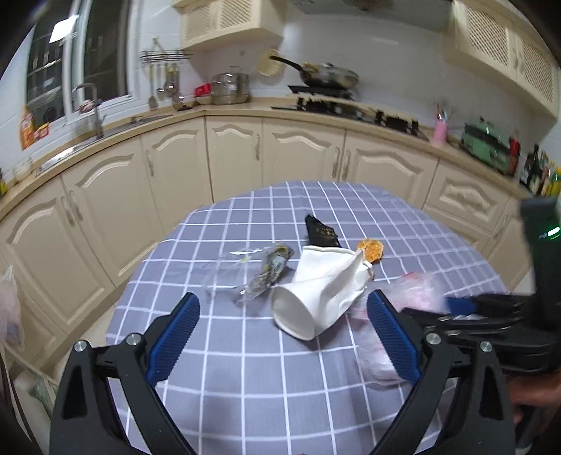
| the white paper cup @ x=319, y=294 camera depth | 16.2 centimetres. |
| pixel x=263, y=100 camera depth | 144.2 centimetres. |
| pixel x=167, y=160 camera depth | 98.9 centimetres. |
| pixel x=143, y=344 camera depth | 6.2 centimetres. |
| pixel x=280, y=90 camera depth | 133.5 centimetres. |
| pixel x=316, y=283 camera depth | 16.6 centimetres. |
